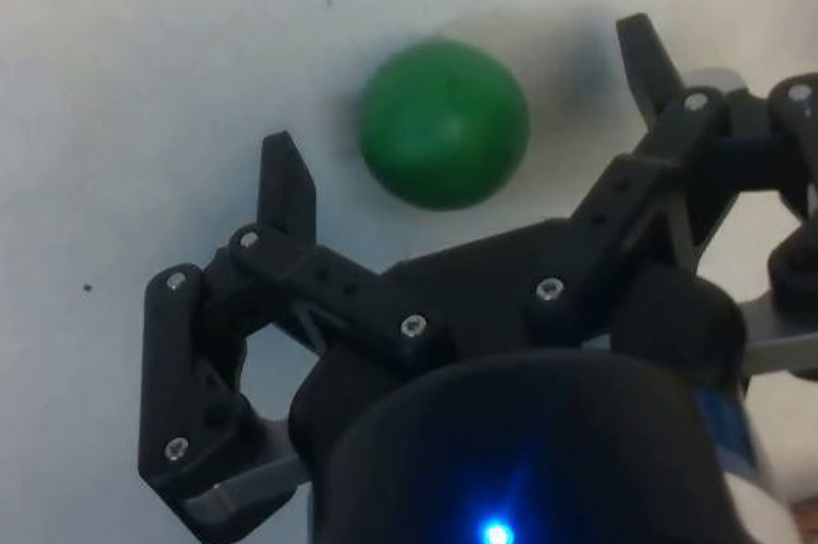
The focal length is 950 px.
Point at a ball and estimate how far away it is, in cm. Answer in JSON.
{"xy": [444, 122], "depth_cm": 22.5}
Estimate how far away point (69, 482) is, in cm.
35.8
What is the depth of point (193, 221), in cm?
29.0
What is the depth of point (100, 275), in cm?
30.4
